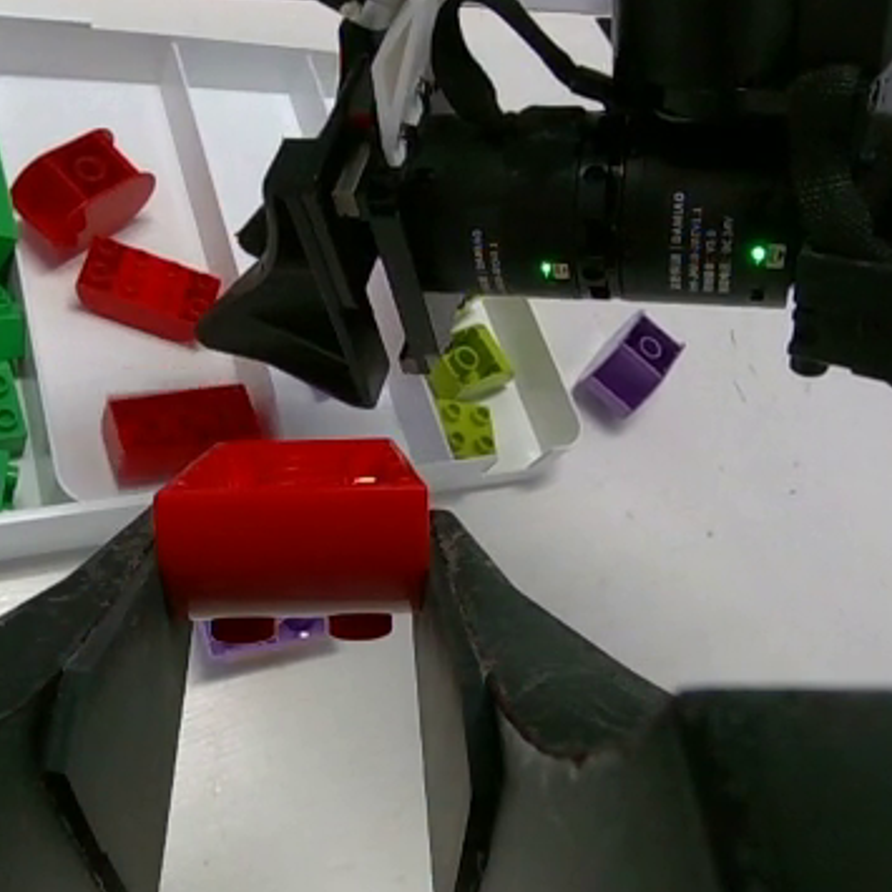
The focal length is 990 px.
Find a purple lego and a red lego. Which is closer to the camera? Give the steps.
Purple lego: pixel (641, 353), depth ~ 54.2 cm
Red lego: pixel (126, 285), depth ~ 45.4 cm
Compare the depths: 45.4 < 54.2
Closer: red lego
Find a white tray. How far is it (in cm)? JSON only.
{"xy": [199, 114], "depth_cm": 55.1}
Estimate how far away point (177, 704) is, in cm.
13.0
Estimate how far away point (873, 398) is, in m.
0.662
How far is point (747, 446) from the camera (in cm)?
59.4
